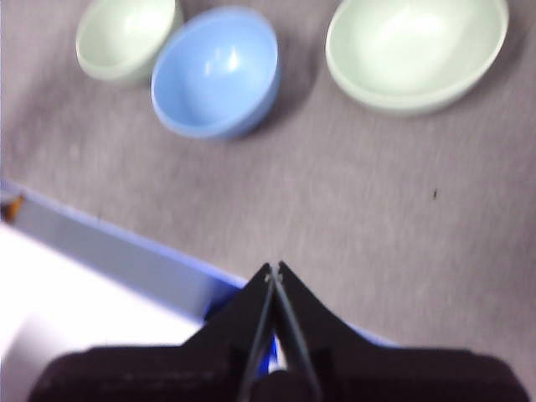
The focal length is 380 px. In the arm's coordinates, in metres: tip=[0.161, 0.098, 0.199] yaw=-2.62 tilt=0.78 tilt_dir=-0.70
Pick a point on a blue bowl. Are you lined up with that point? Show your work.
Blue bowl: pixel (216, 74)
Where the gripper would land, going straight down: (348, 311)
Gap right in the picture ~ -0.131 m
Gap up in the picture ~ 0.258 m
Picture right, in the arm's axes = (cos(yaw), sin(yaw)) = (cos(-2.62), sin(-2.62)) = (-0.867, -0.498)
Picture up, in the arm's axes = (-sin(yaw), cos(yaw)) = (0.498, -0.867)
Move = gap right * picture right + gap up * picture up = -0.131 * (-0.867, -0.498) + 0.258 * (0.498, -0.867) = (0.242, -0.158) m
New position = tip + move = (0.161, 0.098) + (0.242, -0.158) = (0.403, -0.060) m
Length of the move = sqrt(0.242**2 + (-0.158)**2) = 0.289 m
Lined up (within 0.02 m)? 0.289 >= 0.02, so no
